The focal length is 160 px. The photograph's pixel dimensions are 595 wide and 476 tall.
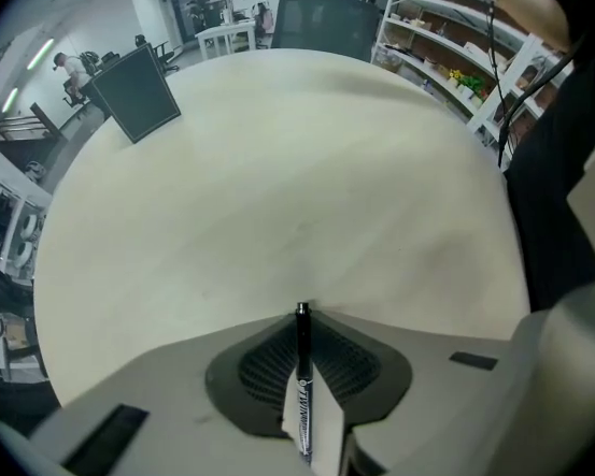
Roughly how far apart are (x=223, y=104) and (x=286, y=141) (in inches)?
5.43

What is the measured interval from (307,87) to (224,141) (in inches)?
6.89

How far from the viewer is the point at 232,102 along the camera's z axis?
19.4 centimetres

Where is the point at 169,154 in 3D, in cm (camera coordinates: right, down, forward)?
(-16.6, -10.6, 16.2)

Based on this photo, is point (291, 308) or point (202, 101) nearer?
point (291, 308)

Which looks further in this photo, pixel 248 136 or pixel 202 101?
pixel 202 101

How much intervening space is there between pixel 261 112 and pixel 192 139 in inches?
3.98

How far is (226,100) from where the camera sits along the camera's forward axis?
0.646 ft

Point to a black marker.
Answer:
(305, 383)

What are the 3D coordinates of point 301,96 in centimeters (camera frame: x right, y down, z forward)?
(0.6, -21.9, 20.1)

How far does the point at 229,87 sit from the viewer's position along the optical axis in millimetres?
209

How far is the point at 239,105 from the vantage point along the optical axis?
191mm

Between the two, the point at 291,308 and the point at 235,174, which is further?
the point at 235,174

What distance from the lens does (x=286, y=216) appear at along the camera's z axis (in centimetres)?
15.4

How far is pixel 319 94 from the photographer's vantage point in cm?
20.5

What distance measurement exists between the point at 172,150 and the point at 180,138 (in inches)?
0.97

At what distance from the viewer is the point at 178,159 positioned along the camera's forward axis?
0.161 m

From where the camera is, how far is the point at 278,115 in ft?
0.605
